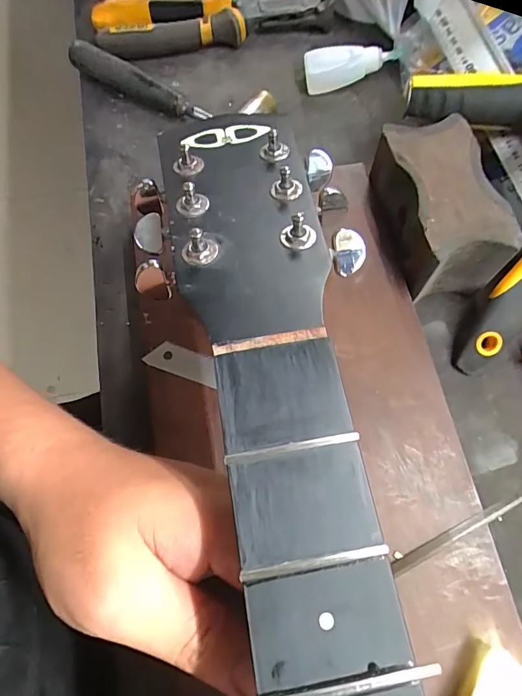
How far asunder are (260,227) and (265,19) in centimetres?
28.7

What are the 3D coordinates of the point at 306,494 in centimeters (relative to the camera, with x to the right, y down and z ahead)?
(1.4, 4.6, 13.8)

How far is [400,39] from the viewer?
1.169ft

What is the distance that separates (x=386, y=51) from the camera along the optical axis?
355mm

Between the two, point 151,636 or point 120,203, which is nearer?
point 151,636

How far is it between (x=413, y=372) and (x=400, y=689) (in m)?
0.18

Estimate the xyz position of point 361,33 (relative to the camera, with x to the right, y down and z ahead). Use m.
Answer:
(0.091, -0.284, 0.396)

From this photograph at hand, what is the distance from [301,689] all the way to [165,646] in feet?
0.18

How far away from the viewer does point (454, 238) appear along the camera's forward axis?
0.25 meters

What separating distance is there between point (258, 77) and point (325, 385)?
34.7 centimetres

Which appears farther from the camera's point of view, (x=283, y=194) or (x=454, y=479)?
(x=454, y=479)

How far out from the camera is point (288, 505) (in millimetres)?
138

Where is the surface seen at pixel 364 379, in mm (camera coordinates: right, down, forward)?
(64, 19, 268)

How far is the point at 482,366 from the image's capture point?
0.948 ft

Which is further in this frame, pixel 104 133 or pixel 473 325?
pixel 104 133

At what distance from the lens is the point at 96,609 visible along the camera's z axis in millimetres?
148

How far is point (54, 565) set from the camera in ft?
0.52

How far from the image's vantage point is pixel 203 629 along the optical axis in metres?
0.16

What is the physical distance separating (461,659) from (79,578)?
18.7cm

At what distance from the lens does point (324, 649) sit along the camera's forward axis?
0.12 metres

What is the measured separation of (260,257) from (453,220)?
0.14 metres

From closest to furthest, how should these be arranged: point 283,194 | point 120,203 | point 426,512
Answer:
point 283,194 → point 426,512 → point 120,203

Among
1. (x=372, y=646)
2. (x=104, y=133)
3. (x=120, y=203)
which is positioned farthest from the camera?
(x=104, y=133)
